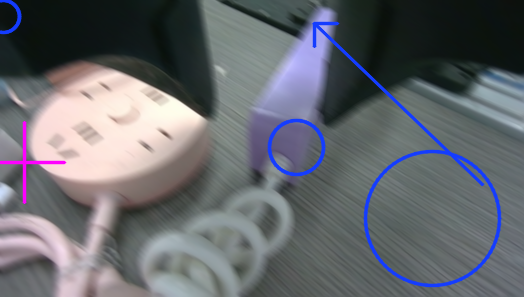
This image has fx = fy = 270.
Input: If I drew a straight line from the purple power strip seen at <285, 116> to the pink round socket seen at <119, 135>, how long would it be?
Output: 94 mm
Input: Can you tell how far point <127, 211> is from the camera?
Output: 151 mm
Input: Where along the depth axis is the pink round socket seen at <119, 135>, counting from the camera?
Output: 149 mm
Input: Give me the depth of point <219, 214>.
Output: 106 mm
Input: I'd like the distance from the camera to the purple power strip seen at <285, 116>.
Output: 132 mm
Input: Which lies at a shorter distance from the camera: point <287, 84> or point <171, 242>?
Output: point <171, 242>
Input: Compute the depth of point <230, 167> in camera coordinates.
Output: 174 mm
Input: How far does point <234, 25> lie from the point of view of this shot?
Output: 306 mm
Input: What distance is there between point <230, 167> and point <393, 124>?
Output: 132 mm
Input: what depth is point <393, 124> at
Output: 208 mm
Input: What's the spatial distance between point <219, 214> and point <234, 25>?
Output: 261 mm
